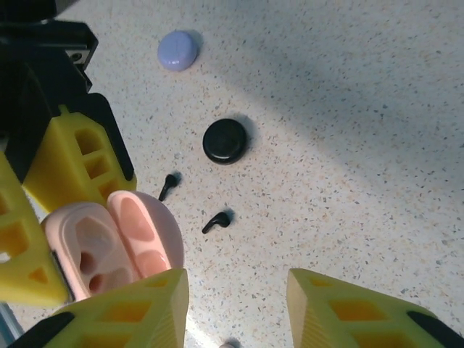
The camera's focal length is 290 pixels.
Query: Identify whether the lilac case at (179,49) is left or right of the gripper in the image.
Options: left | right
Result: left
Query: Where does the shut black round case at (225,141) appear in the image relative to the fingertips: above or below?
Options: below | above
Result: above
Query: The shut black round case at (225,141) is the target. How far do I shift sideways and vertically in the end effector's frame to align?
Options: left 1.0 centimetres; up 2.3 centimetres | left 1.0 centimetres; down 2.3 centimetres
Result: left 1.0 centimetres; down 2.3 centimetres
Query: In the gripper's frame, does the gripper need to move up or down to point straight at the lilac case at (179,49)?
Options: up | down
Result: up
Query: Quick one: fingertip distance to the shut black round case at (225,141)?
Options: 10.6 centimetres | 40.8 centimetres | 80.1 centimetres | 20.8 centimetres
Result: 20.8 centimetres
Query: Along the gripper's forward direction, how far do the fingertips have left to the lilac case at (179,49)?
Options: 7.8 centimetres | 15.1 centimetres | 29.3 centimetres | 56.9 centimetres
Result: 29.3 centimetres
